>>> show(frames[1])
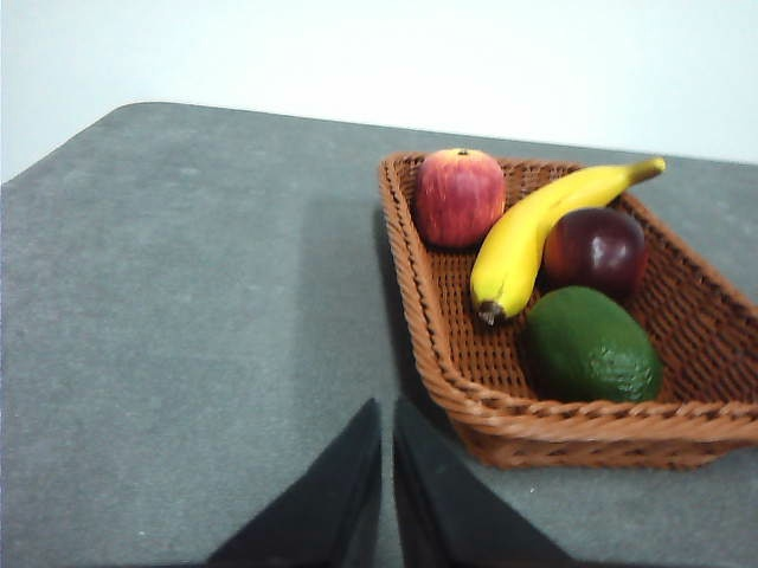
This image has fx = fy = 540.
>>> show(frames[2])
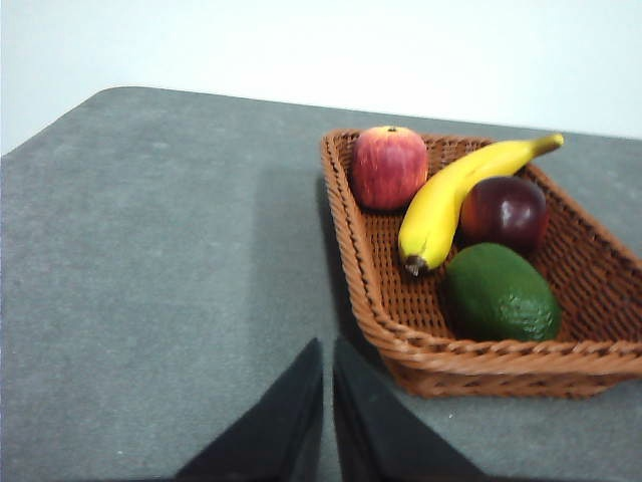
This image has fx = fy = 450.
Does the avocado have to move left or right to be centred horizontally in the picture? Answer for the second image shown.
left
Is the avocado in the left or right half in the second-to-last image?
right
